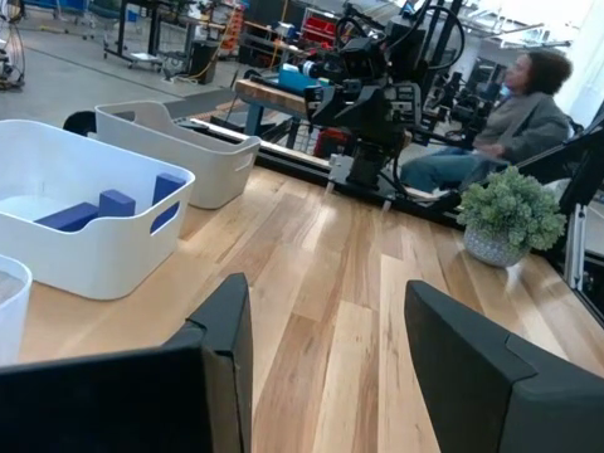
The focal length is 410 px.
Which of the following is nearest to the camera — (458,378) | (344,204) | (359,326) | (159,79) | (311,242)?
(458,378)

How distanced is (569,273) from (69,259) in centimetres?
70.8

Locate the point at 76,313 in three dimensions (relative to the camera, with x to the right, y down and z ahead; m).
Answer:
(-0.174, 0.067, 0.321)

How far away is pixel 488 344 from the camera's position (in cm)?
6.9

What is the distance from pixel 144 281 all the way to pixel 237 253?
11.5 centimetres

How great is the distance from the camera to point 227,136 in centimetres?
83.0

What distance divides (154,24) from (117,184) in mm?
5375

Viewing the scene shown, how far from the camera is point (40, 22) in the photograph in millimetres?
5271

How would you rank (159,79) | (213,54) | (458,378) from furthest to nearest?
(159,79)
(213,54)
(458,378)

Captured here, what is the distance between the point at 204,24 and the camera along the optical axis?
4.613 metres

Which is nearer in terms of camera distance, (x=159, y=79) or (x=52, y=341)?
(x=52, y=341)

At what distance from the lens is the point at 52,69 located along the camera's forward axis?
4456mm

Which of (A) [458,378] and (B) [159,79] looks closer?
(A) [458,378]

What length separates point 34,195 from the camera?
17.68 inches

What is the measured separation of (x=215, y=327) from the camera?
72 millimetres

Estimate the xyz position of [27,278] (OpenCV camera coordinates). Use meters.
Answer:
(-0.146, 0.028, 0.223)

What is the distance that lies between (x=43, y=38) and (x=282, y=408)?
19.936ft

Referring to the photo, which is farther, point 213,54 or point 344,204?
point 213,54

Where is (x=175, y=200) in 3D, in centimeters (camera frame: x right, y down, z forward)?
(-11.3, -2.3, 37.4)

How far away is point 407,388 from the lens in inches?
13.25

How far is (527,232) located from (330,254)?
278 mm

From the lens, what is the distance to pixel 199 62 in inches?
199.42
